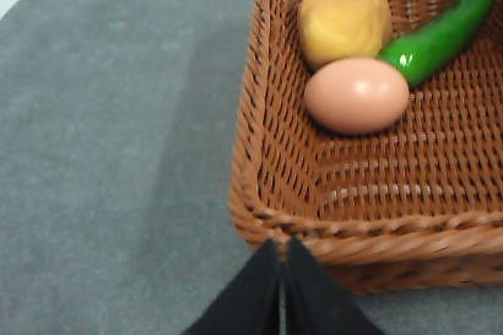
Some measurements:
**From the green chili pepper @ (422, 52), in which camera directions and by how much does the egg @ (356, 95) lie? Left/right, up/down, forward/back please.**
4.7 centimetres left, 2.9 centimetres down, 4.3 centimetres back

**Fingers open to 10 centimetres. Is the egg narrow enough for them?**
yes

